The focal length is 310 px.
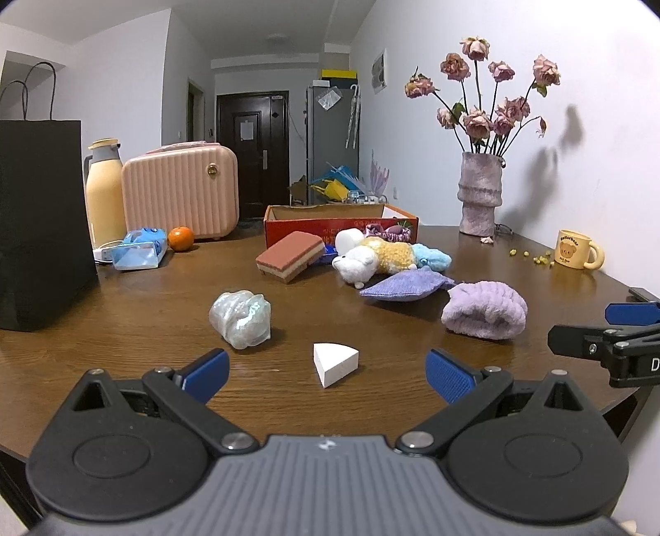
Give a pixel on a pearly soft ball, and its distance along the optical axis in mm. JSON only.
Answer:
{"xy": [241, 318], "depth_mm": 305}

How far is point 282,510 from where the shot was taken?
0.040 metres

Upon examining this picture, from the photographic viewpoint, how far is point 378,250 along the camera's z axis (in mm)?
495

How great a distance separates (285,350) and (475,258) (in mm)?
495

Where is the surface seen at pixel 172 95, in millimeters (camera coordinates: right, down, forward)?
(-1623, -1869, 2504)

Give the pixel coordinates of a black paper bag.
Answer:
(41, 223)

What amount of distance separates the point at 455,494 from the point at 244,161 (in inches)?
204.77

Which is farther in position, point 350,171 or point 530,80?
point 350,171

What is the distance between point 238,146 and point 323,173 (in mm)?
2208

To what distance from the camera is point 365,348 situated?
1.050 ft

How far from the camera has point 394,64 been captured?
72.29 inches

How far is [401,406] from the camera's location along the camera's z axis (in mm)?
236

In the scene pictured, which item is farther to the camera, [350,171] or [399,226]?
[350,171]

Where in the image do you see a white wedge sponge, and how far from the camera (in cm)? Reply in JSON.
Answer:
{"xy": [334, 363], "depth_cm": 26.3}

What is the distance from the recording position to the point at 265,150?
466.9 centimetres

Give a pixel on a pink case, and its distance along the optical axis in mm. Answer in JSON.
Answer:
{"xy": [182, 192], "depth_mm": 679}

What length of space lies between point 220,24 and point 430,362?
4063 millimetres

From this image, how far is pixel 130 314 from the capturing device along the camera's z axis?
37.6cm

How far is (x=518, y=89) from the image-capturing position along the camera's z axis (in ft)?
2.498

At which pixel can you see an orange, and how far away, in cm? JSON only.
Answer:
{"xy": [180, 238], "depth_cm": 64.7}

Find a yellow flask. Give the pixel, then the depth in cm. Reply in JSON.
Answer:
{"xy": [105, 194], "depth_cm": 64.7}

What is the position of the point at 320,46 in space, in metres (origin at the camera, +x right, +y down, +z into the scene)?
(-0.120, -3.301, 3.565)

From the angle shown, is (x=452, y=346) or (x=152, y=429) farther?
(x=452, y=346)
